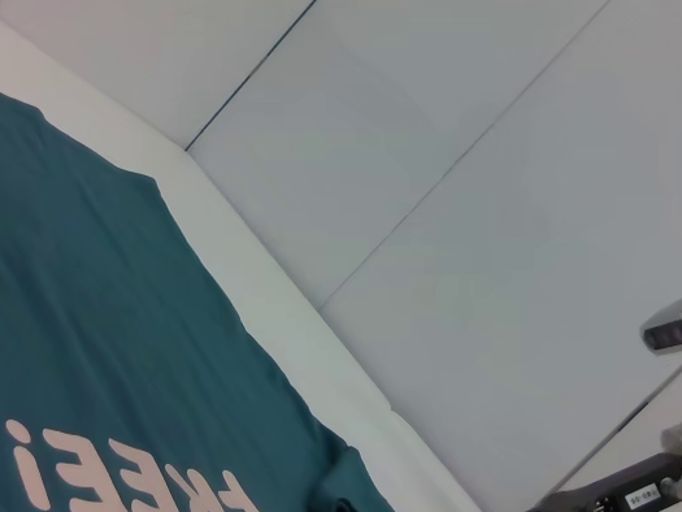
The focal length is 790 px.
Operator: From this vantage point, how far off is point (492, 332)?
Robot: 0.96 meters
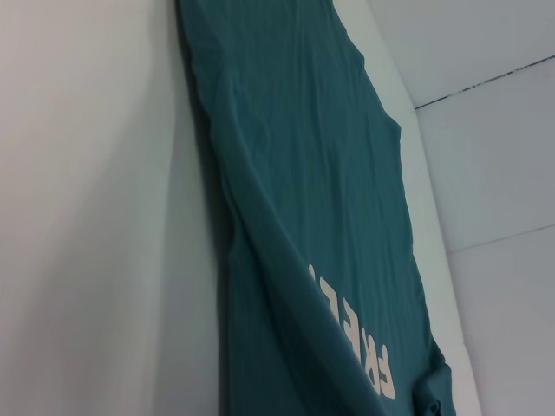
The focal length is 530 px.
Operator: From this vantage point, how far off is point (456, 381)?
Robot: 0.76 meters
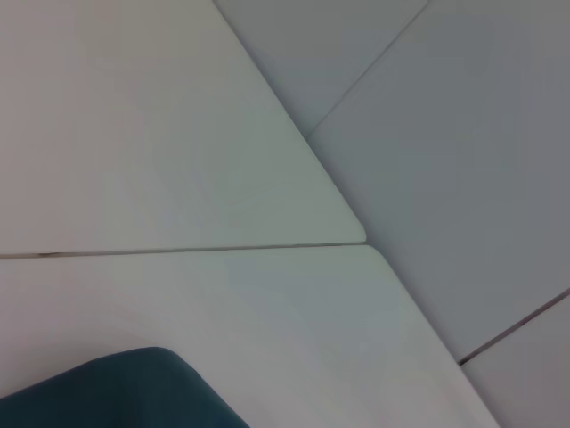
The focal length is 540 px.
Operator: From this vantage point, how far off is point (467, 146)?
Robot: 0.68 meters
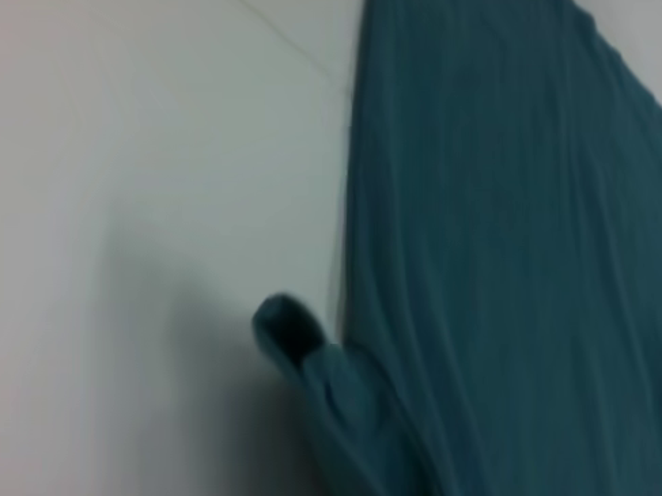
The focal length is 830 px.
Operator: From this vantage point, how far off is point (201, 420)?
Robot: 0.22 meters
